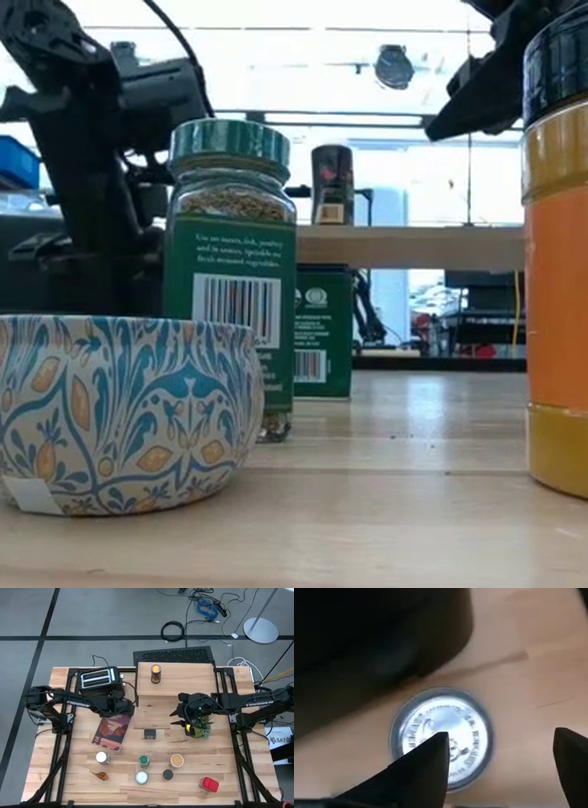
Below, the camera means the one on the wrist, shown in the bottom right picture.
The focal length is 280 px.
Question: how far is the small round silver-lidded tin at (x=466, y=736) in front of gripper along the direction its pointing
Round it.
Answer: 0.03m

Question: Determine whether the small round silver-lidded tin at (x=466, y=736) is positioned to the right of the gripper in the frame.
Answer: no

